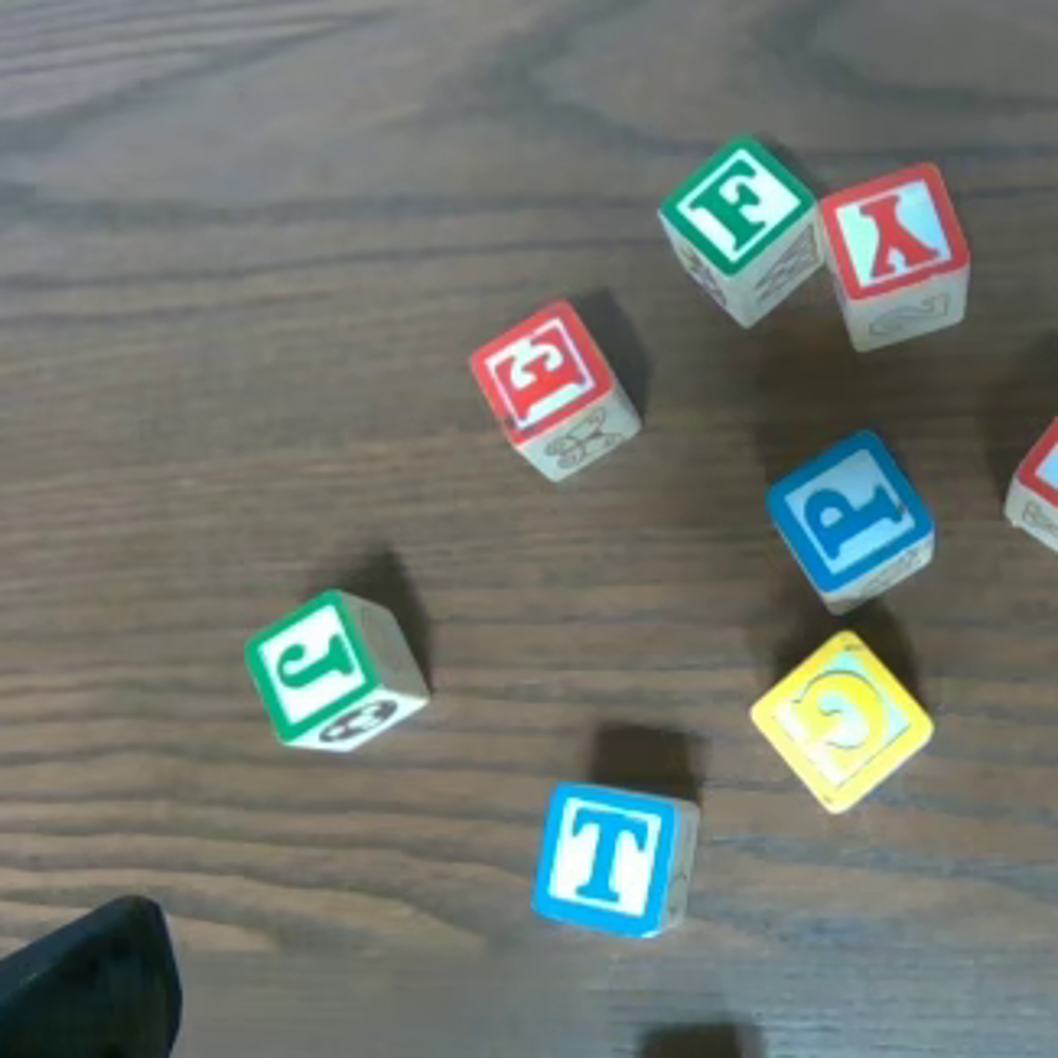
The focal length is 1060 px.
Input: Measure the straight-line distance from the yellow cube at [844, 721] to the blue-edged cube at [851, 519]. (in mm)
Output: 46
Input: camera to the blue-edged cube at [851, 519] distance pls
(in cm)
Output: 24.2
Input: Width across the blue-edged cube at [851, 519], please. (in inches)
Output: 1.2
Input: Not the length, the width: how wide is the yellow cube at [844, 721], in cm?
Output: 2.9
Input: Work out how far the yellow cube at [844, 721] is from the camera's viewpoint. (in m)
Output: 0.233
